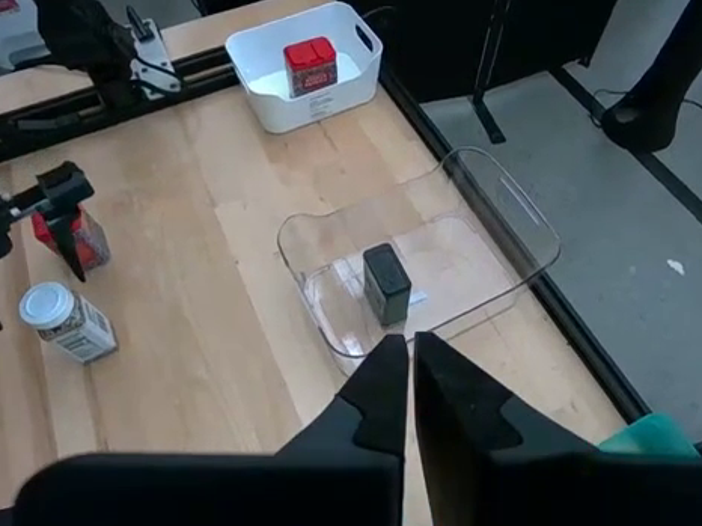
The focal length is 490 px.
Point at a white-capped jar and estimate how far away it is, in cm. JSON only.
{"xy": [68, 323], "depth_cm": 46.3}
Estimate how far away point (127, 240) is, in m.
0.616
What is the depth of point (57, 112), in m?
0.711
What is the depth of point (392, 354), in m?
0.091
